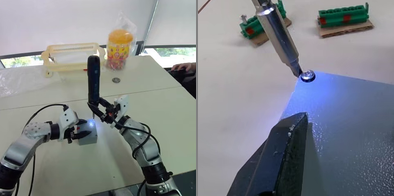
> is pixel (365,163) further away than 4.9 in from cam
No
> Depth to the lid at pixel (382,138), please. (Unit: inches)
3.8 in
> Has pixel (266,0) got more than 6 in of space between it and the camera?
No
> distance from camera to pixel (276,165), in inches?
2.5 in
